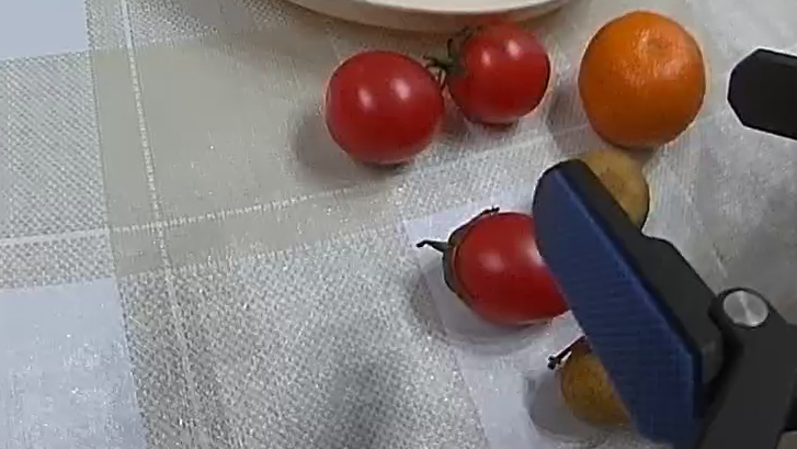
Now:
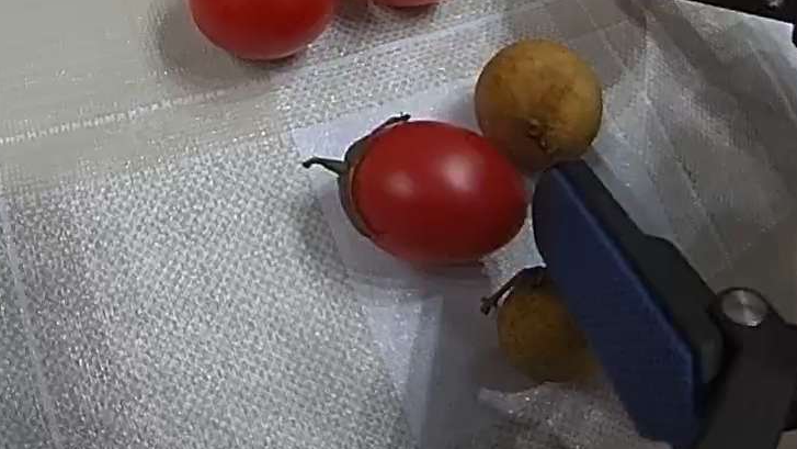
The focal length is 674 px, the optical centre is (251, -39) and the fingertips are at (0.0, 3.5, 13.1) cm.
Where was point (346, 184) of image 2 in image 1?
[449, 260]
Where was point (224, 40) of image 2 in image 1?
[353, 148]
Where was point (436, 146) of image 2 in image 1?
[519, 230]
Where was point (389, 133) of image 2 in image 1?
[483, 221]
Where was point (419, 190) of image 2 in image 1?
[505, 265]
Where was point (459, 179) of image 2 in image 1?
[535, 256]
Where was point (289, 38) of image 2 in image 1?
[405, 148]
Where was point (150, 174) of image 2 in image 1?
[291, 252]
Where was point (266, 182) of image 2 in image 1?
[384, 261]
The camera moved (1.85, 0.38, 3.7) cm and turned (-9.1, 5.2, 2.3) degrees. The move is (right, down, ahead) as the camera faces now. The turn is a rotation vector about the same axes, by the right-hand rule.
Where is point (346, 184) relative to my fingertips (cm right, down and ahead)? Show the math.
Same point in image 1: (449, 260)
Lens distortion: too large to triangulate
Depth ≈ 12.3 cm
Right of the camera ≈ 1.8 cm
Down from the camera ≈ 4.3 cm
Offset = (right, down, depth) - fingertips = (1.8, 4.3, 12.3) - (0.0, 3.5, 13.1) = (1.8, 0.8, -0.8) cm
Between the fingers? yes
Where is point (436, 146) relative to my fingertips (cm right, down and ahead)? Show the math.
Same point in image 1: (519, 230)
Lens distortion: too large to triangulate
Depth ≈ 11.6 cm
Right of the camera ≈ 3.4 cm
Down from the camera ≈ 3.4 cm
Offset = (right, down, depth) - fingertips = (3.4, 3.4, 11.6) - (0.0, 3.5, 13.1) = (3.4, -0.1, -1.5) cm
Between the fingers? maybe
